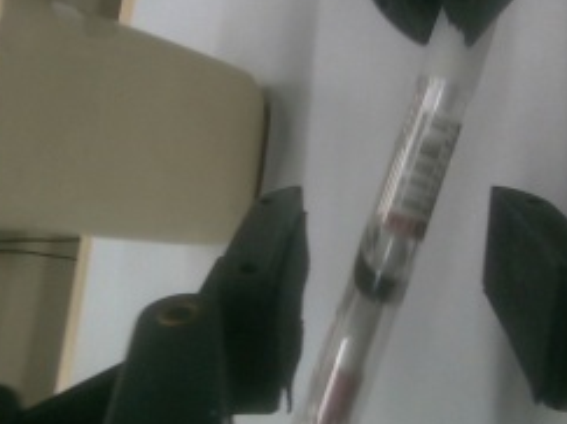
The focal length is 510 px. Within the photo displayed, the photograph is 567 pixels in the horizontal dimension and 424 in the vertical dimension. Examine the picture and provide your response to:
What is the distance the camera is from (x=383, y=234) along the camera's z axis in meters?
0.10

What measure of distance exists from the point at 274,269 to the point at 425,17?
60mm

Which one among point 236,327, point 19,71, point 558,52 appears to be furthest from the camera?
point 19,71

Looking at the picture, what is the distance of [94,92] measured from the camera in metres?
0.18

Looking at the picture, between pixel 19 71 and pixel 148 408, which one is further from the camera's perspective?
pixel 19 71

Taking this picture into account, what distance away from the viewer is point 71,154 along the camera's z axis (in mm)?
180

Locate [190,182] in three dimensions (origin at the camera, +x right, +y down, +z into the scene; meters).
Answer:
(-0.036, -0.012, 0.206)

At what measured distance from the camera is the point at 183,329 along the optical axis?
0.07 metres

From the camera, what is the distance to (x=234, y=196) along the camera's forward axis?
220 millimetres

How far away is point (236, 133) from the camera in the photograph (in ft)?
0.72

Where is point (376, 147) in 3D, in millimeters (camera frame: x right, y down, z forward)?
(34, -23, 179)

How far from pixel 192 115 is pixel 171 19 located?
166 millimetres

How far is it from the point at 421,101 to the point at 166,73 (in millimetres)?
129

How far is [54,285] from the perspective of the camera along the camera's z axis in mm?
1415

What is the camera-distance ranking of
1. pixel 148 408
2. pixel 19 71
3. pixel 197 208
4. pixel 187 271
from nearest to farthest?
1. pixel 148 408
2. pixel 19 71
3. pixel 197 208
4. pixel 187 271

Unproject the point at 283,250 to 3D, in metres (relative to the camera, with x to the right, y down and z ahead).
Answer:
(0.000, 0.006, 0.084)

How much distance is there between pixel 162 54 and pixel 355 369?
0.15 m

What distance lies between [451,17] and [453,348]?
97 mm

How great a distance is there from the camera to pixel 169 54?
202 mm

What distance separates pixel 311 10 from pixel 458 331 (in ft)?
0.49

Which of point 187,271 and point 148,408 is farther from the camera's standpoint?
point 187,271

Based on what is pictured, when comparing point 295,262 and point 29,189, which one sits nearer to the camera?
point 295,262

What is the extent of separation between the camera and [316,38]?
8.48 inches
